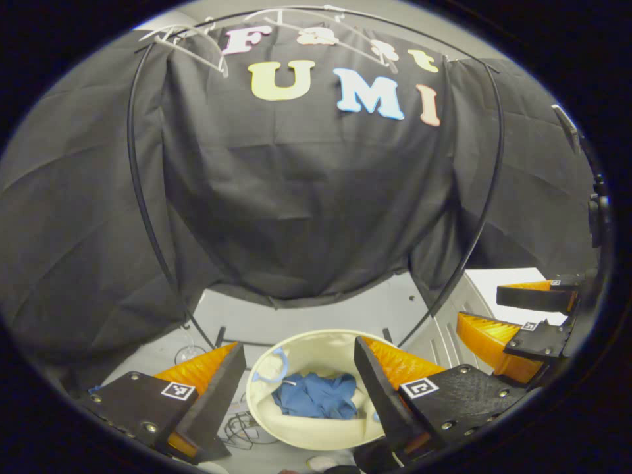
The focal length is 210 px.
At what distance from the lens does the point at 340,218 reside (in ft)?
2.98

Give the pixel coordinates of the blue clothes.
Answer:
(316,394)

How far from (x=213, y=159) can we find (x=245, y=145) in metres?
0.16

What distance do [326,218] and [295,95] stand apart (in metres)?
0.63

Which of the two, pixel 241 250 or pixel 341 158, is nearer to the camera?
pixel 341 158

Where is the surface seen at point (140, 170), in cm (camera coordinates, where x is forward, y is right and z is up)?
(64.4, -76.2, 34.3)

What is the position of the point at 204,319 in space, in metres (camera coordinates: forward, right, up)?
(0.955, -0.600, -0.520)

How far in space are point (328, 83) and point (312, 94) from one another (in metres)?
0.10

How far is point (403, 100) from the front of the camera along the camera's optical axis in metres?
0.72

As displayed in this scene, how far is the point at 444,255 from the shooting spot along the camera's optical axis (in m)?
1.10

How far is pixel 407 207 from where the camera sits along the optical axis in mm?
949

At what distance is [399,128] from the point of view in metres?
0.78

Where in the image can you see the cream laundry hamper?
(325, 431)

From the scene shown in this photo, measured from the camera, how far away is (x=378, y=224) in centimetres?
96.2

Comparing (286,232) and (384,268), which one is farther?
(384,268)

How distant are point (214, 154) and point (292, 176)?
35.9 centimetres

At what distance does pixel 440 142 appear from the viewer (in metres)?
0.84

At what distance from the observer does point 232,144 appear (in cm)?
74.9

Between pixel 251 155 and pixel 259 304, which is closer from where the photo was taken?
pixel 251 155
